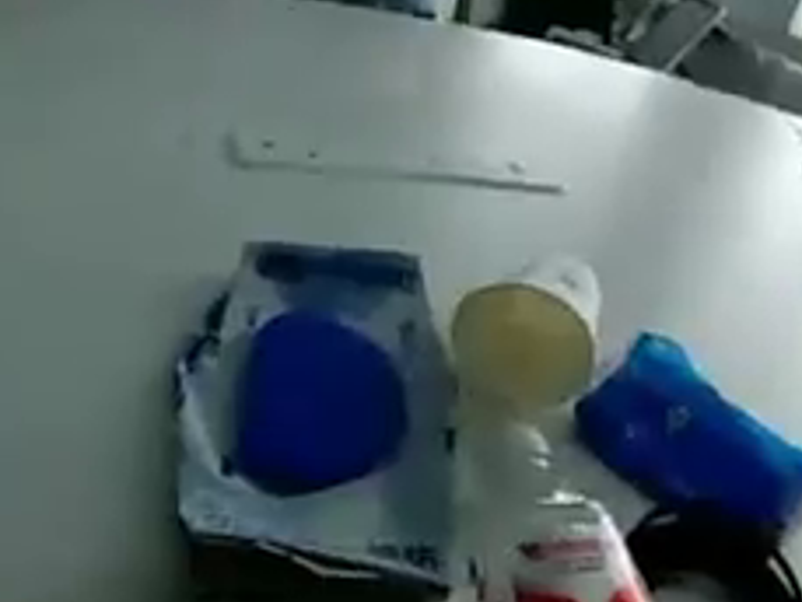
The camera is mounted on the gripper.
A grasp on the paper cup at (527, 334) requires a jaw opening of about 7.4 centimeters.
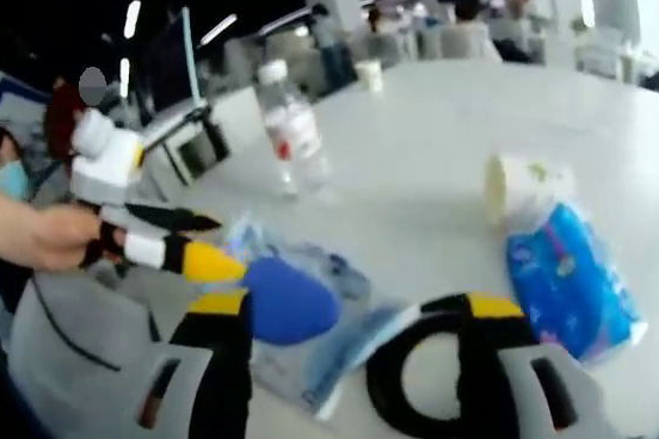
A grasp on the bottle requires a jaw opening of about 5.7 centimeters.
